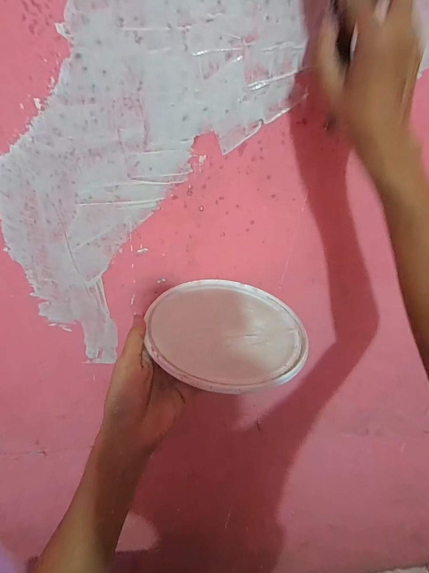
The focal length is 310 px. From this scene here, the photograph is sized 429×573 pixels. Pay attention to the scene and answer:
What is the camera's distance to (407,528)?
0.56m

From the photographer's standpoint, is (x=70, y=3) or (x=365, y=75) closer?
(x=365, y=75)

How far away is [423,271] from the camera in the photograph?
297 millimetres

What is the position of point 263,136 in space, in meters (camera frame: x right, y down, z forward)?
(0.056, -0.173, 0.362)

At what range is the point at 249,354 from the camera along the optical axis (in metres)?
0.33

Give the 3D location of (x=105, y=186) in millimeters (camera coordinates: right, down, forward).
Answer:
(-127, -116, 368)

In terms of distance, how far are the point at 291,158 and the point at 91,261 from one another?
0.28m

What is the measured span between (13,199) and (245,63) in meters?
0.30

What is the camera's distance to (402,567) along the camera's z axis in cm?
54.8

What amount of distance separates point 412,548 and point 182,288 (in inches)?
24.11

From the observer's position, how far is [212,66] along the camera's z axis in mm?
322

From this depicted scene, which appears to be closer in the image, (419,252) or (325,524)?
(419,252)

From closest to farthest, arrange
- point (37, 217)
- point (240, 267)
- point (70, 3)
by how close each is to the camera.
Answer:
1. point (70, 3)
2. point (37, 217)
3. point (240, 267)

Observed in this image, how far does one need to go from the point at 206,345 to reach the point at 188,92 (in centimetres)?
26.5

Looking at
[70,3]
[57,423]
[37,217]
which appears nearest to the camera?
[70,3]

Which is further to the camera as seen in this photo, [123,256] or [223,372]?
[123,256]

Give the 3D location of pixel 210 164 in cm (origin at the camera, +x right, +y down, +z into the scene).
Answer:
(-0.4, -14.4, 37.2)

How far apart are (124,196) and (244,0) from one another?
0.23m

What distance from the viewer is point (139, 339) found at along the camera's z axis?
12.42 inches

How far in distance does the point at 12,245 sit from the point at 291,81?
0.38 meters

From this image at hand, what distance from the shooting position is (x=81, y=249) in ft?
1.33

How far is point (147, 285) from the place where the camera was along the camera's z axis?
1.458 ft

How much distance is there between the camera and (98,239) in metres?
0.40
